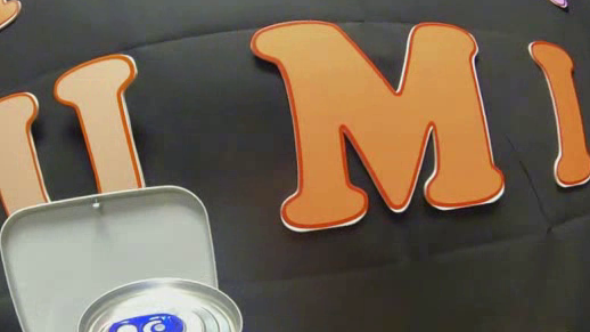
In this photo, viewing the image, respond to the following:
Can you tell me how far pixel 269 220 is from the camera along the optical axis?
50.9 cm

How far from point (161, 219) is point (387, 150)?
13.45 inches

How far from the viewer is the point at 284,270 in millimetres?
513

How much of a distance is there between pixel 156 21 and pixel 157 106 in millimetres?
176

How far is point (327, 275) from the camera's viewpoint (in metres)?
0.52

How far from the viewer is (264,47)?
1.675 ft

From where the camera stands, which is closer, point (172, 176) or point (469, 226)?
point (172, 176)

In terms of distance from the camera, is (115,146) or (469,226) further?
(469,226)

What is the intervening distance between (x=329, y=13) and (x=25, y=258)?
1.870 feet

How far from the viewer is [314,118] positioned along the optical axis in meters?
0.51

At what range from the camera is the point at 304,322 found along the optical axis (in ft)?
1.71

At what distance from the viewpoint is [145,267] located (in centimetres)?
32.5

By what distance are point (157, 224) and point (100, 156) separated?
0.727 ft

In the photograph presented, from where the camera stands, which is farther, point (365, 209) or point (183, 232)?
point (365, 209)

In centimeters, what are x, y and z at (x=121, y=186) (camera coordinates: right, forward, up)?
(-24.8, 47.9, -3.0)

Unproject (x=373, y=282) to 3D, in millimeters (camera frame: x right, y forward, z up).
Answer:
(131, 537, -194)

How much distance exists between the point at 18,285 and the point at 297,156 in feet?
1.29

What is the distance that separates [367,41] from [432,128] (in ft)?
0.57

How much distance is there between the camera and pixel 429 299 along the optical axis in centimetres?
55.8

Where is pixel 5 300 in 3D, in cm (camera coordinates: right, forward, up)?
(-50.4, 45.3, -26.8)

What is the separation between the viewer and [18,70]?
49.3 cm
